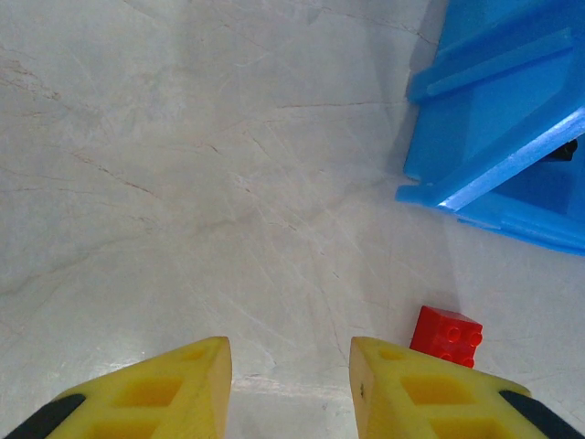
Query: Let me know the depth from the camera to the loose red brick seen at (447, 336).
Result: 0.208 m
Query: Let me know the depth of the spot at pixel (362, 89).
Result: 0.201 m
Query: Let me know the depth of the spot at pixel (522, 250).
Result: 0.239 m
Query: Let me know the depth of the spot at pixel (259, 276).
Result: 0.200 m
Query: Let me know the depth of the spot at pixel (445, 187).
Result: 0.152 m
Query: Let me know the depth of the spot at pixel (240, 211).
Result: 0.193 m
